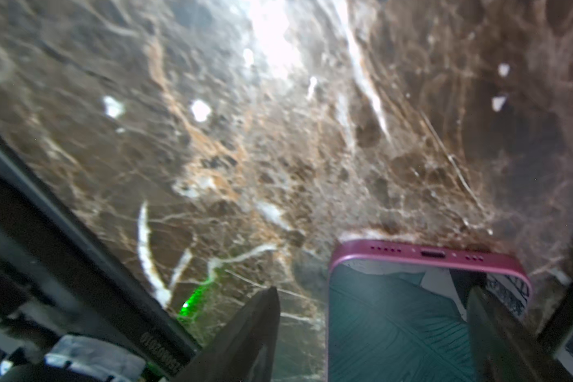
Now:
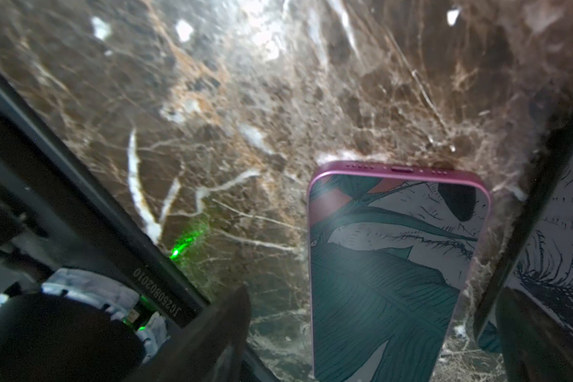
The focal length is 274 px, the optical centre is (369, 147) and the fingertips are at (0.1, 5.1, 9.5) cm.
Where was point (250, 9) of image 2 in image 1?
[272, 92]
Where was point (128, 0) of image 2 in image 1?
[142, 81]
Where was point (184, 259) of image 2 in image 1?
[194, 323]
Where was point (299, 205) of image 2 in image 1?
[317, 278]
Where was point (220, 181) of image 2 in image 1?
[233, 254]
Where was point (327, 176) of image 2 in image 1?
[351, 259]
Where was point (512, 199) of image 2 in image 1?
[554, 282]
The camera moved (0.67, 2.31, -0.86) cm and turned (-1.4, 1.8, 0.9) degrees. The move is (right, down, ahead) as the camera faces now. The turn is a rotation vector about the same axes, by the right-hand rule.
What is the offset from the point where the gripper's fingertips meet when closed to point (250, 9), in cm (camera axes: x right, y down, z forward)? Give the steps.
Match in image 1: (272, 92)
Lens distortion: small
Corrected for the turn = (272, 92) rotated by (1.4, -1.8, -0.9) degrees = (261, 86)
Parallax in y = 86 − 9 = 77 px
Pixels from centre = 86 − 147 = -61 px
Depth = (focal length × move down − pixels from centre × move ahead) ÷ parallax = (274 × 2.31 − (-61) × (-0.86)) ÷ 77 = (632.94 − 52.46) ÷ 77 = 580.48 ÷ 77 = 7.5 cm
Right of the camera ≈ -3.3 cm
Down from the camera ≈ -3.5 cm
From the fingertips = (right, down, depth) − fingertips = (-3.3, -3.5, 7.5) − (0.1, 5.1, 9.5) = (-3.4, -8.6, -2.0) cm
Between the fingers? no
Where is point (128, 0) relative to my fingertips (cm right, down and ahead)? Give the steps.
Match in image 1: (142, 81)
Lens distortion: small
Corrected for the turn = (142, 81) rotated by (1.4, -1.8, -0.9) degrees = (125, 76)
Parallax in y = 76 − 0 = 76 px
Pixels from centre = 76 − 147 = -71 px
Depth = (focal length × move down − pixels from centre × move ahead) ÷ parallax = (274 × 2.31 − (-71) × (-0.86)) ÷ 76 = (632.94 − 61.06) ÷ 76 = 571.88 ÷ 76 = 7.5 cm
Right of the camera ≈ -6.6 cm
Down from the camera ≈ -3.8 cm
From the fingertips = (right, down, depth) − fingertips = (-6.6, -3.8, 7.5) − (0.1, 5.1, 9.5) = (-6.7, -8.9, -2.0) cm
Between the fingers? no
